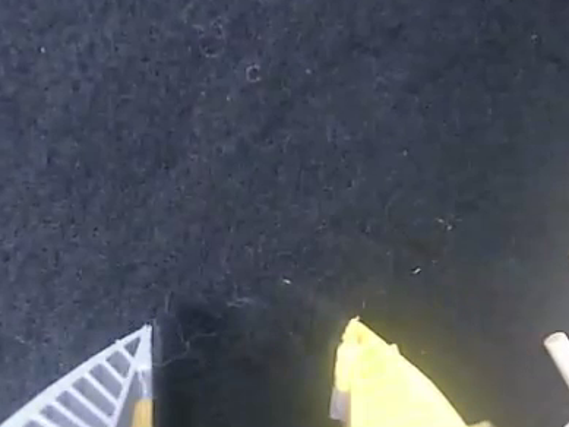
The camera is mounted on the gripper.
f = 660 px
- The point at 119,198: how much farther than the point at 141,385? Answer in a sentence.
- The depth gap between the point at 141,385 and the farther point at 119,198 is 0.8 inches.
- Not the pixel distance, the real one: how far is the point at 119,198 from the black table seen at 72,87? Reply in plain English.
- Straight-line distance, the point at 119,198 to the black table seen at 72,87: 0.9 inches.
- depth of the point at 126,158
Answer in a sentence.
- From where the picture was taken, the point at 126,158 is about 5.2 inches away.
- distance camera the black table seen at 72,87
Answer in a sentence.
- The z-distance from the camera to the black table seen at 72,87 is 5.1 inches.
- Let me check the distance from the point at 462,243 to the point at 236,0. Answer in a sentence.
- The vector from the point at 462,243 to the point at 236,0 has a length of 2.6 inches.
